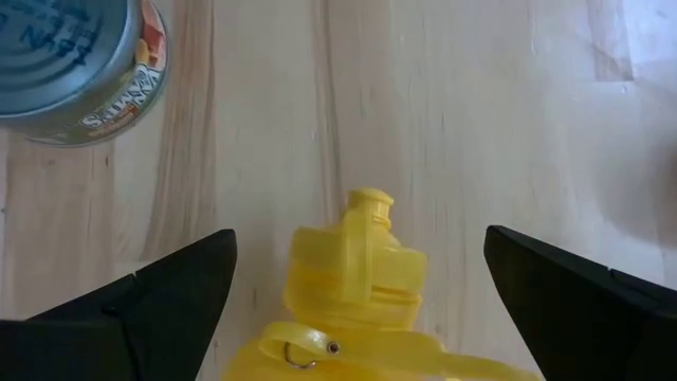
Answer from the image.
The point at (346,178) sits 162 millimeters from the camera.
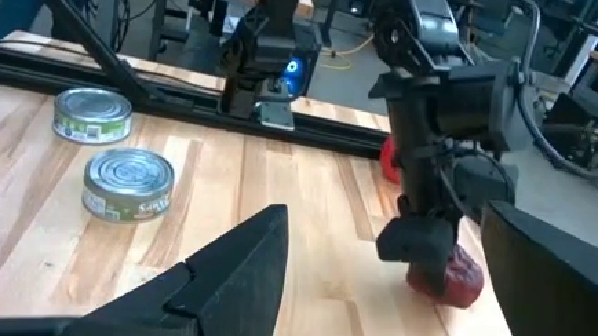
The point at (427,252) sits 377 millimeters from the camera.
